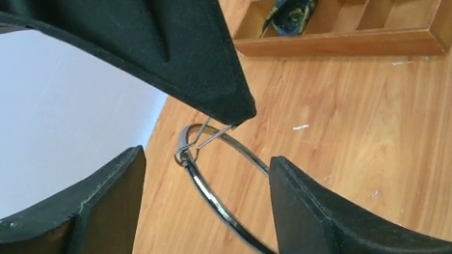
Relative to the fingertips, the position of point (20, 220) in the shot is lower.
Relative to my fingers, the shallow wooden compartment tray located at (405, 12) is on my right.
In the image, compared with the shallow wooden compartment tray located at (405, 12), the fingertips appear lower.
